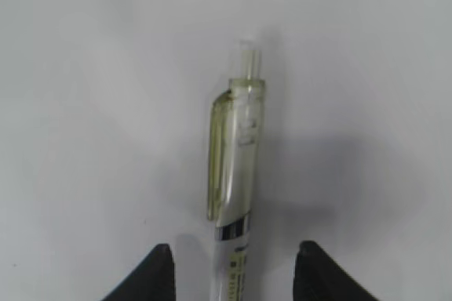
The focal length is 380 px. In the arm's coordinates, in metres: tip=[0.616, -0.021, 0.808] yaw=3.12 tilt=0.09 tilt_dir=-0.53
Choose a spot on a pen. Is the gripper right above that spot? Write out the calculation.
Pen: at (234, 227)
Spot straight below the gripper: (232, 243)
Error right in the picture ≈ 0.001 m
Error up in the picture ≈ 0.006 m
Picture right, in the arm's axes = (cos(yaw), sin(yaw)) = (cos(3.12), sin(3.12)) = (-1.000, 0.022)
Picture up, in the arm's axes = (-sin(yaw), cos(yaw)) = (-0.022, -1.000)
Move = error right × picture right + error up × picture up = 0.001 × (-1.000, 0.022) + 0.006 × (-0.022, -1.000) = (-0.001, -0.006) m
Goal = tip + move = (0.616, -0.021) + (-0.001, -0.006) = (0.615, -0.027) m
Distance to move = √((-0.001)² + (-0.006)²) = 0.006 m
Lined up (within 0.02 m)? 0.006 < 0.02, so yes
